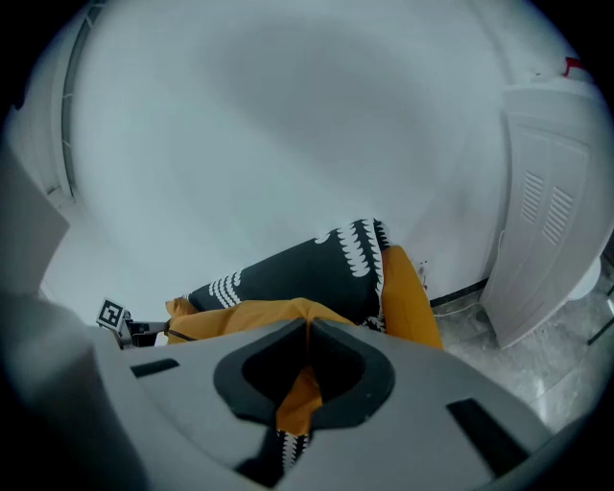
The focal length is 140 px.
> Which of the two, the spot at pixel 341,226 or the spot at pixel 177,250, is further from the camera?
the spot at pixel 177,250
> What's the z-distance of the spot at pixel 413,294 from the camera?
roughly 25.6cm
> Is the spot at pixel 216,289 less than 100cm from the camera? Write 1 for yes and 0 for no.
1
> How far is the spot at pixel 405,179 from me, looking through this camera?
roughly 27.7cm
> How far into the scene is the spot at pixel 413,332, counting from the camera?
roughly 20.5cm
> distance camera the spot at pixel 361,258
roughly 34.2cm
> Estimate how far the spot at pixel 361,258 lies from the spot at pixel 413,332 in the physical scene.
roughly 19.5cm
